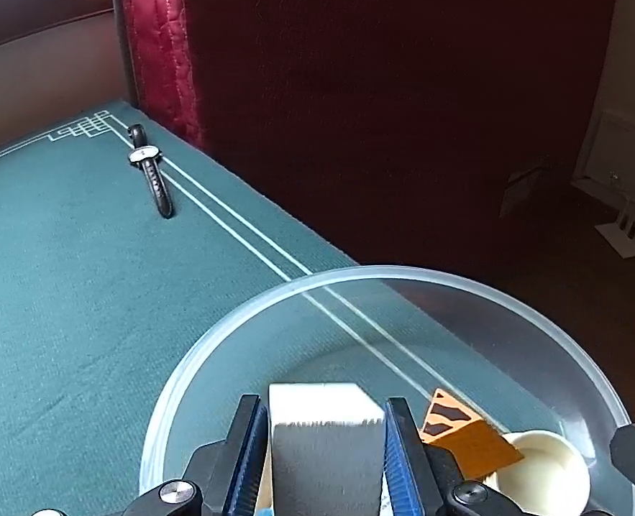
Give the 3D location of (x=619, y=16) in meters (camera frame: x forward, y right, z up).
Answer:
(1.252, 1.175, 0.982)

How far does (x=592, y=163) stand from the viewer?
1.661 meters

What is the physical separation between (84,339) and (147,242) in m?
0.093

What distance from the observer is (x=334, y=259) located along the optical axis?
0.983 feet

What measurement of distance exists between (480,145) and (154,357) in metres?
0.764

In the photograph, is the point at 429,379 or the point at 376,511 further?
the point at 429,379

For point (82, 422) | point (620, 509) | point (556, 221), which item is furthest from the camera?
point (556, 221)

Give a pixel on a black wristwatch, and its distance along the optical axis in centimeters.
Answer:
(150,167), 35.2 centimeters

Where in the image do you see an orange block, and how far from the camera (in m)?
(463, 439), 0.158 m

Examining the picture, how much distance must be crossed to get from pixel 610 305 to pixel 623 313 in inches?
2.22

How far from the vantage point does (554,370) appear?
210mm

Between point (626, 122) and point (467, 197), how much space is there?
1.218m

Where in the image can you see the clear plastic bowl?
(600, 381)

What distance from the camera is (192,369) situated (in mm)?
187

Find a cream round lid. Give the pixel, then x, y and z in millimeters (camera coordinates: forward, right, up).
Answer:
[542, 473], at (171, 106, -100)

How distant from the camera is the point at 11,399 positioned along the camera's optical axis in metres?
0.195

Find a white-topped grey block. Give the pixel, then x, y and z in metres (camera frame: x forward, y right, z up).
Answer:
(326, 473), at (0.099, 0.002, -0.052)

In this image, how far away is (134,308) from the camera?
0.836 feet

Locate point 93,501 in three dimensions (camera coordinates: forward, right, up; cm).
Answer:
(16.1, -10.4, -10.9)

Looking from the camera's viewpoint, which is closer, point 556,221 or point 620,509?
point 620,509

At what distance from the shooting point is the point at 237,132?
436 millimetres

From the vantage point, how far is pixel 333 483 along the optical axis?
9.9 cm
